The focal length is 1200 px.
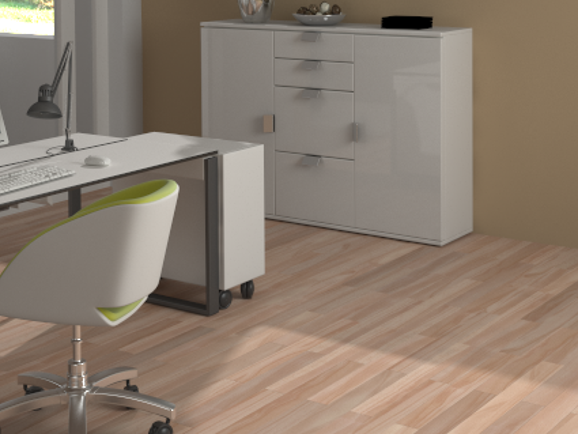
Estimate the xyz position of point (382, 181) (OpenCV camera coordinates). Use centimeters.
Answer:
(49, -19, 640)

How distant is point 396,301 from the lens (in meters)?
5.41

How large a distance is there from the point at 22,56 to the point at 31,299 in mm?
3428

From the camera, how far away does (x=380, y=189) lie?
6.42 m

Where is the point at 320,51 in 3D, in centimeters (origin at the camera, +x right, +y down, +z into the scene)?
(17, -89, 645)

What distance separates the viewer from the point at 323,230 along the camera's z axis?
21.8ft

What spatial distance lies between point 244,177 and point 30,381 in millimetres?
1469

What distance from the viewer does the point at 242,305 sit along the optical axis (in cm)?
533

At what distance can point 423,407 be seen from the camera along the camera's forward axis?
4264 mm

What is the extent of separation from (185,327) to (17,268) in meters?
1.41

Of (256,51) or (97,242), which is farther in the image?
(256,51)

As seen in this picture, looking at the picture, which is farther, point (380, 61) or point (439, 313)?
point (380, 61)

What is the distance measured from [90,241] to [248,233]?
5.55ft

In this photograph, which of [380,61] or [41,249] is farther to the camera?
[380,61]

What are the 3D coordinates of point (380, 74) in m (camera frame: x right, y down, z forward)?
(0.48, -0.74, 6.28)

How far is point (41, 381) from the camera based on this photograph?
405 centimetres

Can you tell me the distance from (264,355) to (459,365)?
720mm

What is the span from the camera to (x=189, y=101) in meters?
7.48

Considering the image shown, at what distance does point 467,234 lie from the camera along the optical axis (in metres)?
6.57

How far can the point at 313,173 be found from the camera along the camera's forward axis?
6.63 m

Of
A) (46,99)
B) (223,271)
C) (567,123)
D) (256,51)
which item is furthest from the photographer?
(256,51)

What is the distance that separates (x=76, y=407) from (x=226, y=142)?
72.0 inches

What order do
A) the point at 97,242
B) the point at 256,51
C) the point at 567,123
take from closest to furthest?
1. the point at 97,242
2. the point at 567,123
3. the point at 256,51
